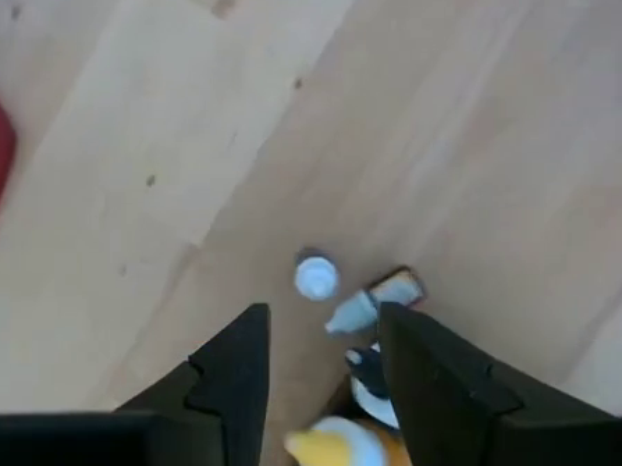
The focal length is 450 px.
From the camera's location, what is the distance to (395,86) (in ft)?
0.687

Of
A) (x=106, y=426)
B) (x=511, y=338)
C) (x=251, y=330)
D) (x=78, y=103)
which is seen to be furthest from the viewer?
(x=511, y=338)

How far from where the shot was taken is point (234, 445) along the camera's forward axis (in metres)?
0.066

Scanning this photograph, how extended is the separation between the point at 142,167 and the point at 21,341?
0.349 ft

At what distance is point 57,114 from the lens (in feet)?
0.661

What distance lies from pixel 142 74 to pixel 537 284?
0.694 feet

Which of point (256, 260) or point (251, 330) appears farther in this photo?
point (256, 260)

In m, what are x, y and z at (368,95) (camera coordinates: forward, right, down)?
(0.209, 0.026, -0.063)

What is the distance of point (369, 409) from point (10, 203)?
0.189 meters

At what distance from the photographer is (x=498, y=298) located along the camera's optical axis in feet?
0.733

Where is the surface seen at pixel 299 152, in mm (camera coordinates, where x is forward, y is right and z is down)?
(210, -6, -37)

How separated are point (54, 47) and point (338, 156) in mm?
139

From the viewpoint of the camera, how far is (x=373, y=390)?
187 mm

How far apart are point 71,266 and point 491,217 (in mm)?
202

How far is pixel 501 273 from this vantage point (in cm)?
22.2

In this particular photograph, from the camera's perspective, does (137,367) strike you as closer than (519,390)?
No

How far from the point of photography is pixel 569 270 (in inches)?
8.82

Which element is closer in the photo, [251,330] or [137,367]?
[251,330]

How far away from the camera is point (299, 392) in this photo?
0.729 ft

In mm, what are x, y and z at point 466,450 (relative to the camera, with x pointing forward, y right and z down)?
(67, 23, 32)

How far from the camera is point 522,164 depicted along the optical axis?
0.217m

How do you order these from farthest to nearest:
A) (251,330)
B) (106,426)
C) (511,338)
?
(511,338) > (251,330) > (106,426)

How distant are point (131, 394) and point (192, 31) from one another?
177 millimetres
